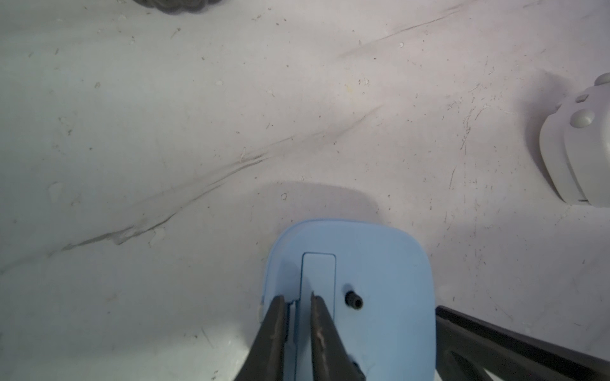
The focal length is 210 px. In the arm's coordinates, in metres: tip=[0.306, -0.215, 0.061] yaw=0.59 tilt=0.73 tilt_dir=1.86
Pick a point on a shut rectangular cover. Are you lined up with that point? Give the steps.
Shut rectangular cover: at (318, 274)
Spot straight below the gripper: (299, 307)
Error right in the picture ≈ 0.009 m
Error up in the picture ≈ 0.013 m
Picture right, in the arm's axes = (cos(yaw), sin(yaw)) = (cos(0.59), sin(0.59)) = (0.831, 0.556)
Picture up, in the arm's axes = (-sin(yaw), cos(yaw)) = (-0.556, 0.831)
Move = error right × picture right + error up × picture up = 0.009 × (0.831, 0.556) + 0.013 × (-0.556, 0.831) = (0.000, 0.016) m
New position = tip + move = (0.306, -0.215) + (0.000, 0.016) = (0.306, -0.199) m
Length of the move = √(0.000² + 0.016²) = 0.016 m
Lined up (within 0.02 m)? 0.016 < 0.02, so yes
